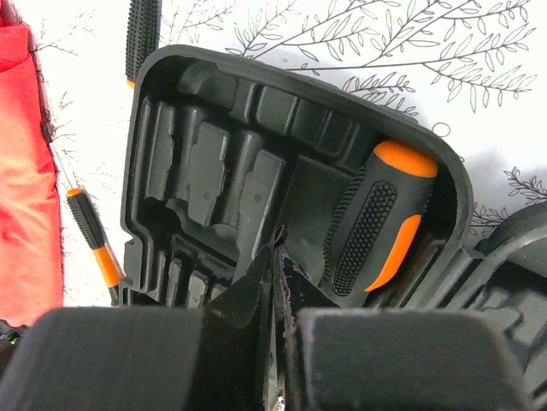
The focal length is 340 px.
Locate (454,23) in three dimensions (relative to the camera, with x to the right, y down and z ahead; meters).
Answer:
(0.061, -0.063, 0.113)

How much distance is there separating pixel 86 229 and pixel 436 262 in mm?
230

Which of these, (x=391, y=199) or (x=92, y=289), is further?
(x=92, y=289)

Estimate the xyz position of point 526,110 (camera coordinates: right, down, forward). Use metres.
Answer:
(0.086, -0.034, 0.114)

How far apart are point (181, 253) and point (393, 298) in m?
0.119

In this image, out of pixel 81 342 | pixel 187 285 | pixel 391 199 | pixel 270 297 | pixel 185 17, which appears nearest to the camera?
pixel 81 342

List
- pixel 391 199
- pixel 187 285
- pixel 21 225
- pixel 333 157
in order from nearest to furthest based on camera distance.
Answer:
pixel 391 199
pixel 333 157
pixel 187 285
pixel 21 225

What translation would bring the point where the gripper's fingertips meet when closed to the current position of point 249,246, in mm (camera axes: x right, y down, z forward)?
(-12, -2, 7)

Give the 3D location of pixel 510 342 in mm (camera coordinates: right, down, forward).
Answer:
(87, 49, 123)

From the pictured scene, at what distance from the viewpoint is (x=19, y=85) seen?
7.93 inches

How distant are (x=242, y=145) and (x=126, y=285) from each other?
123 mm

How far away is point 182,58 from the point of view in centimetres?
13.1

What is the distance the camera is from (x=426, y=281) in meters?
0.121

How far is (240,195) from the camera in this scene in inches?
5.88

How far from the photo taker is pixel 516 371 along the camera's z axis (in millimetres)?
30

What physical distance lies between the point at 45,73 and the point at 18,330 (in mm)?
323

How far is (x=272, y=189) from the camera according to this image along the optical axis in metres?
0.141

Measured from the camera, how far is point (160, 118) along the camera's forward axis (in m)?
0.154

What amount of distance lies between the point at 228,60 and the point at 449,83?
8.1 centimetres

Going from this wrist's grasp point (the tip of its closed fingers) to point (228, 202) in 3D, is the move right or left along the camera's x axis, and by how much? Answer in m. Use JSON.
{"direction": "left", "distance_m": 0.022}

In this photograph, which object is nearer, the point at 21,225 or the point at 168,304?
the point at 168,304

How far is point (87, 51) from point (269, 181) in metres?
0.140

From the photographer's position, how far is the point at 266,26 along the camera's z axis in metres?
0.141

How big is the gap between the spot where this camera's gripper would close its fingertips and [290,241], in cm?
0.8

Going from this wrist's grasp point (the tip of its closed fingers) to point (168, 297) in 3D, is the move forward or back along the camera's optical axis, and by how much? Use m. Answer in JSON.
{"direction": "forward", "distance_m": 0.046}

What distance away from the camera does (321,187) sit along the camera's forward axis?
138 millimetres

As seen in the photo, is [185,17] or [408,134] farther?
[185,17]
